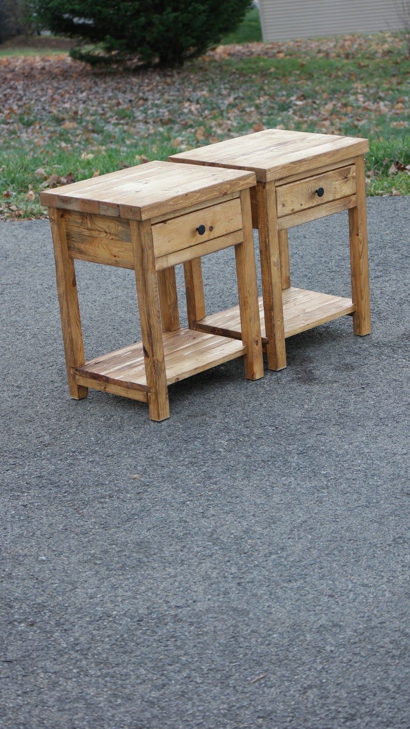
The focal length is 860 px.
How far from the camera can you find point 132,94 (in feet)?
46.0

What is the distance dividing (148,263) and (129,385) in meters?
0.62

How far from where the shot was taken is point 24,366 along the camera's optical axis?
182 inches

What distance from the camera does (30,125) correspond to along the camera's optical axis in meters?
12.8

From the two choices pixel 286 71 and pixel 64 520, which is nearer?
pixel 64 520

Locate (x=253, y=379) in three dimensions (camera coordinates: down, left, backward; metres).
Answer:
(0.08, -0.24, -4.21)

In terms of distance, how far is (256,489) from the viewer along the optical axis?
3.22 meters

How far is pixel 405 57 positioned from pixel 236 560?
14867 mm

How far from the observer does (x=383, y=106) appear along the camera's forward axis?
485 inches

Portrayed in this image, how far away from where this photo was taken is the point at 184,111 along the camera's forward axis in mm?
12945

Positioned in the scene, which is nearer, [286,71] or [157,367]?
[157,367]

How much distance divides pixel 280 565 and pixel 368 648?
458mm

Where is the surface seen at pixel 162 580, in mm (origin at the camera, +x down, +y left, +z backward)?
(684, 135, -2727)

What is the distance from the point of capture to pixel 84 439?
148 inches

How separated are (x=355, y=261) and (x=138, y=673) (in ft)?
8.89

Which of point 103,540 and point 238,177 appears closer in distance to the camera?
point 103,540

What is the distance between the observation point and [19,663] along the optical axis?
243 cm

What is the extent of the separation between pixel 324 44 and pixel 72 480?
651 inches

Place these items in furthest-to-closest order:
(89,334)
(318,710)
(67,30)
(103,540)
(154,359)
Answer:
(67,30)
(89,334)
(154,359)
(103,540)
(318,710)

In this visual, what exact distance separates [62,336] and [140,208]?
138 centimetres

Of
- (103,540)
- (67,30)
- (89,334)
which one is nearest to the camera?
(103,540)

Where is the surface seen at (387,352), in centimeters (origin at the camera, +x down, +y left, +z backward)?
(-6, -93, -438)

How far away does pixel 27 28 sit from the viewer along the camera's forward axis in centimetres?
2222
